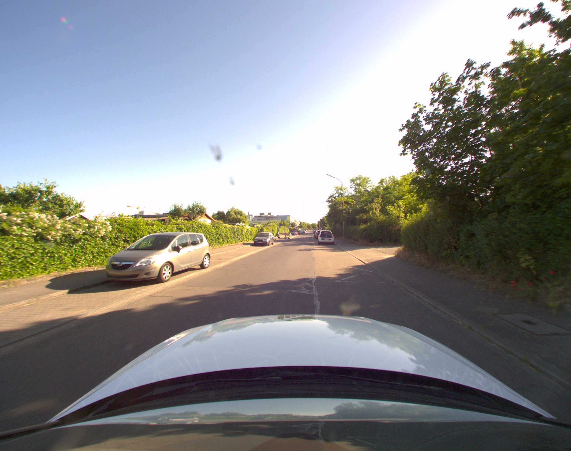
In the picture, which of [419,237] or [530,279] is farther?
[419,237]

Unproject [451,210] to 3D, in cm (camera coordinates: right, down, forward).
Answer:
(548, -48, 725)

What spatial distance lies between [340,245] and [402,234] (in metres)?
11.3

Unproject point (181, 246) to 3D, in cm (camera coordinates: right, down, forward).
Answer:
(-375, 74, 832)

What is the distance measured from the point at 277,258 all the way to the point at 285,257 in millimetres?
463

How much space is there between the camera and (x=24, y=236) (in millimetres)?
7167

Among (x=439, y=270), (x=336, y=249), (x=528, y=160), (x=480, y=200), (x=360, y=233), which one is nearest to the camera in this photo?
(x=528, y=160)

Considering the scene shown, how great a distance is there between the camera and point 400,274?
7481 mm

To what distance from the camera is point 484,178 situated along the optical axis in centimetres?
541

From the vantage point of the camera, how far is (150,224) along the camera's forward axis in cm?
1274

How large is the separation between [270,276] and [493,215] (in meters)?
6.40

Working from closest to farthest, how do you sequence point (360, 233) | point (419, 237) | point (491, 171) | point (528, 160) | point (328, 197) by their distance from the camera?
point (528, 160) < point (491, 171) < point (419, 237) < point (360, 233) < point (328, 197)

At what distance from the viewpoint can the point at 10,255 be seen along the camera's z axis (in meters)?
6.84

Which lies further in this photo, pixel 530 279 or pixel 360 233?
pixel 360 233

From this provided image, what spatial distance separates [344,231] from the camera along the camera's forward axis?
1202 inches

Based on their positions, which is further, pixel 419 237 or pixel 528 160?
pixel 419 237

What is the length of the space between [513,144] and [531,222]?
1652mm

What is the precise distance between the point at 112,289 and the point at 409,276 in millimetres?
8585

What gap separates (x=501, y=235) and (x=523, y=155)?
72.0 inches

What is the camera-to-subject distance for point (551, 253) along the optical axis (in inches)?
165

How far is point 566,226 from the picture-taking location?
12.6 ft

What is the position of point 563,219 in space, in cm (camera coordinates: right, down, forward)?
(511, -11, 397)

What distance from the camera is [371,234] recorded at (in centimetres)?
1963
